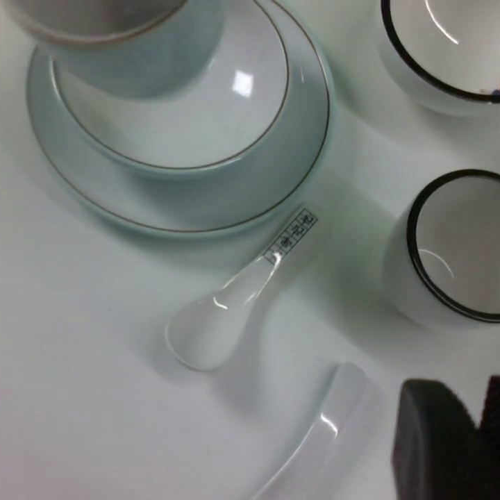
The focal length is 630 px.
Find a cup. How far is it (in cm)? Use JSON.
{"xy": [471, 255], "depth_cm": 36.1}
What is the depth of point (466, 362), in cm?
37.4
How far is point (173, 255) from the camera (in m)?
0.367
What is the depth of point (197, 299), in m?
0.360
